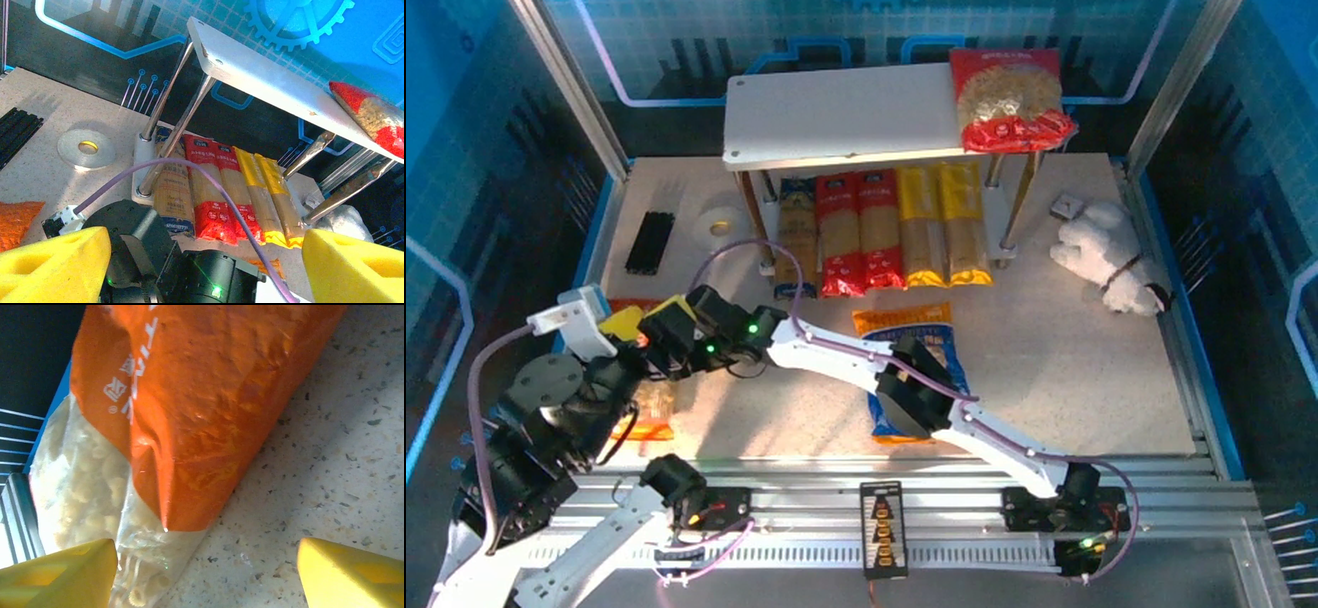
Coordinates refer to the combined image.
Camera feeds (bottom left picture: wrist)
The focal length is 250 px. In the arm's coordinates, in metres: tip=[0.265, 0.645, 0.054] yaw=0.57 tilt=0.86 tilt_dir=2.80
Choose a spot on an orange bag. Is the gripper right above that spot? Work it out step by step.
Orange bag: pixel (208, 400)
Spot straight below the gripper: (245, 540)
Gap right in the picture: about 0.011 m, after correcting for the viewing angle (in raw pixels, the point is left of the landing spot)
Gap up in the picture: about 0.052 m
Picture right, in the arm's axes = (cos(yaw), sin(yaw)) = (cos(0.57), sin(0.57)) = (0.842, 0.540)
Picture up, in the arm's axes = (-sin(yaw), cos(yaw)) = (-0.540, 0.842)
Move = gap right * picture right + gap up * picture up = 0.011 * (0.842, 0.540) + 0.052 * (-0.540, 0.842) = (-0.019, 0.050) m
Goal = tip + move = (0.265, 0.645) + (-0.019, 0.050) = (0.246, 0.695) m
Distance to move = sqrt((-0.019)^2 + 0.050^2) = 0.053 m
Lined up (within 0.02 m)? 0.053 >= 0.02, so no
